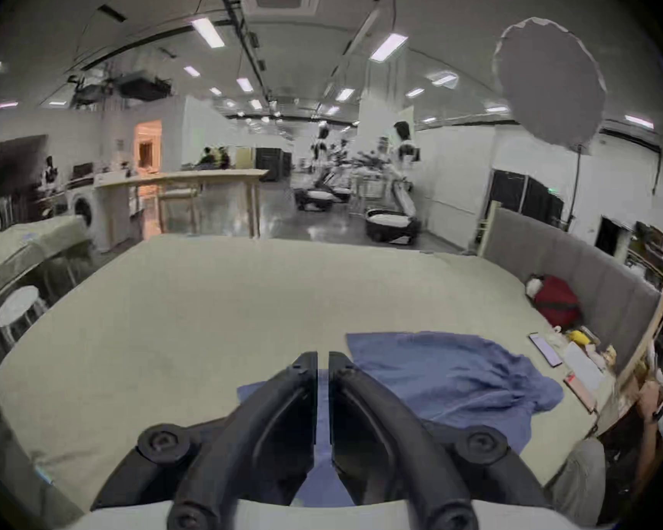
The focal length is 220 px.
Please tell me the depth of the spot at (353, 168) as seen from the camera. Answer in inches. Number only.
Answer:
172.1
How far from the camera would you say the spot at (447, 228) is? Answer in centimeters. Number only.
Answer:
292.7
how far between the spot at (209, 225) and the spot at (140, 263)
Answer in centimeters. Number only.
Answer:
226.5
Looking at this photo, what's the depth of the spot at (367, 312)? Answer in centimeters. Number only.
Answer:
59.9
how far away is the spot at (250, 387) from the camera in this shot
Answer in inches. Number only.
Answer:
13.3
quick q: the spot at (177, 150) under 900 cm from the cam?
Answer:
Yes.
